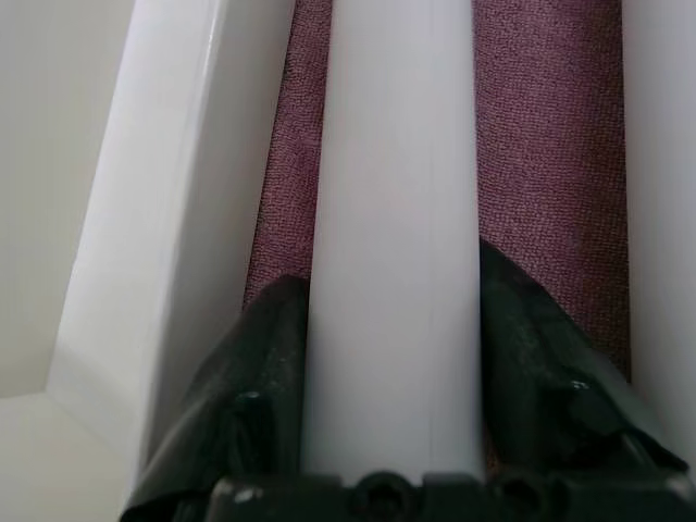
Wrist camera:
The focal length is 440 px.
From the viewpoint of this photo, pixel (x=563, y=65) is 11 cm away.
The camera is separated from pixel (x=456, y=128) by 9 cm.
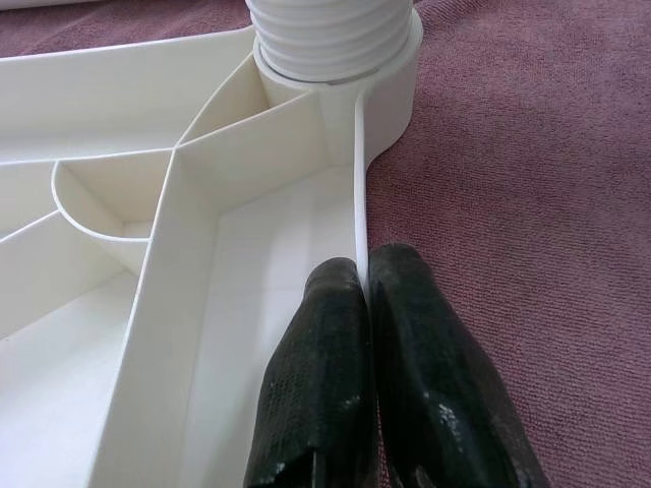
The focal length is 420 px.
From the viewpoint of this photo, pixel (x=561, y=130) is 14 cm away.
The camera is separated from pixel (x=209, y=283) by 14 cm.
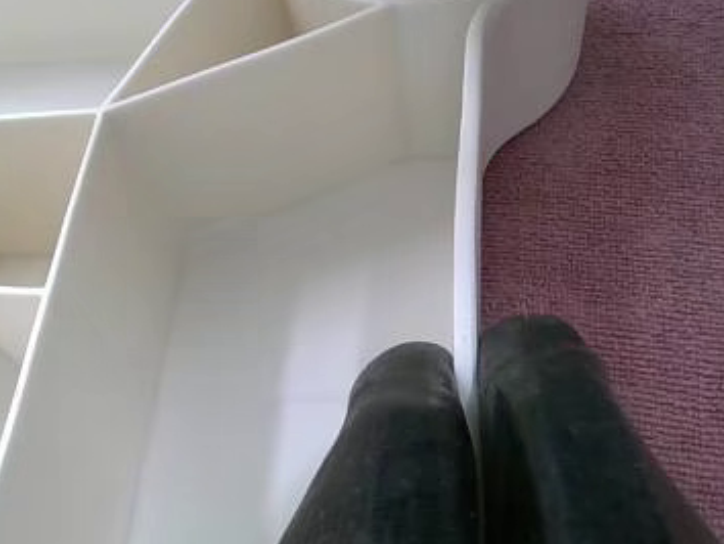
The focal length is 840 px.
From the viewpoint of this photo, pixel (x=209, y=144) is 15 cm away.
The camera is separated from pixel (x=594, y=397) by 7 cm.
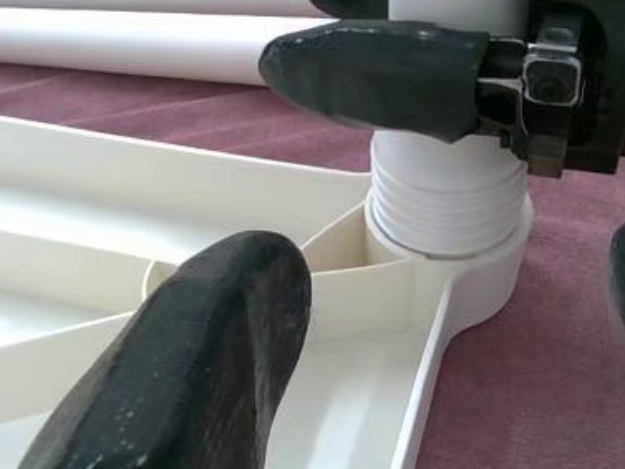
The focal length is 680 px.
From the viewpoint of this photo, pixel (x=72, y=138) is 26 cm away.
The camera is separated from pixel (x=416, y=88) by 14 cm.
